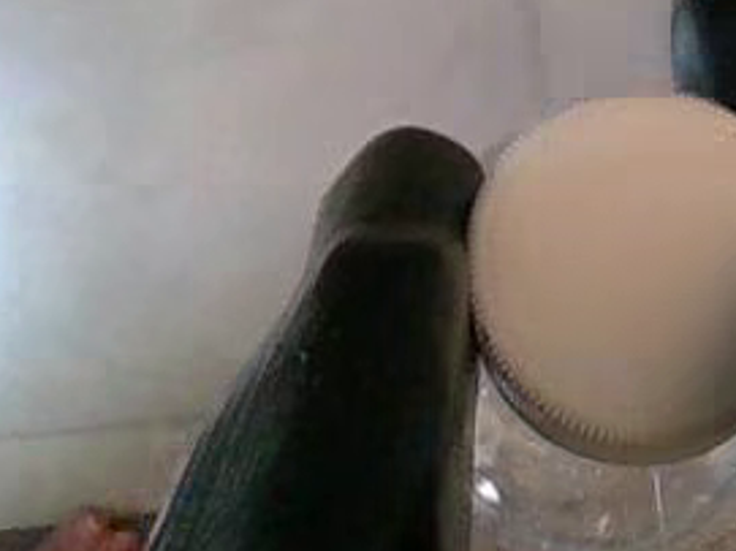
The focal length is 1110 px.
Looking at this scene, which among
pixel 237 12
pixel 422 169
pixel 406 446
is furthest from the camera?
pixel 237 12

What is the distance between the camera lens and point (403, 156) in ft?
0.308

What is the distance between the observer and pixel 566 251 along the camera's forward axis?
85 millimetres

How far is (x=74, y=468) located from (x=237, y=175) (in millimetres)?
226

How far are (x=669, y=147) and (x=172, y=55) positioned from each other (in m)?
0.625

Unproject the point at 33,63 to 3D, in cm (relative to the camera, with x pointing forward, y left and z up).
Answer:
(71.0, 20.2, 13.1)

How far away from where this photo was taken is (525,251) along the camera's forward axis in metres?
0.086

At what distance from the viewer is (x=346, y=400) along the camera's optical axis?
6.6 cm

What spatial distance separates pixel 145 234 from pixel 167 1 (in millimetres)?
145

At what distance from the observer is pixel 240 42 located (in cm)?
66.9

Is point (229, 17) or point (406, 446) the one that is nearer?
point (406, 446)

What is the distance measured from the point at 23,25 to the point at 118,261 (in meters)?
0.155

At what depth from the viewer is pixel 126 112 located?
70.2 centimetres

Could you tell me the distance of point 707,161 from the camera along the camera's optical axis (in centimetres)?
8.5

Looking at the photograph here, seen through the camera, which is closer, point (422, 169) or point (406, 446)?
point (406, 446)

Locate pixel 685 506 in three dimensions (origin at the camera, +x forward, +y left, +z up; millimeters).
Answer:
(110, -31, -23)

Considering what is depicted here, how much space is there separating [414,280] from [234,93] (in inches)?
24.28

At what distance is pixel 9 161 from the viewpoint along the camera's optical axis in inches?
28.91

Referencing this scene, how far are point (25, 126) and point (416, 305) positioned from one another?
68.9 centimetres

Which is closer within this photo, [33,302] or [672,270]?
[672,270]

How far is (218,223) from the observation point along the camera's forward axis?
705mm

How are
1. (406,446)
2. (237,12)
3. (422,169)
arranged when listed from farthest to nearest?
(237,12) > (422,169) > (406,446)

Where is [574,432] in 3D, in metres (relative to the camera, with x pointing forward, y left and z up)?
(0.083, -0.015, -0.012)
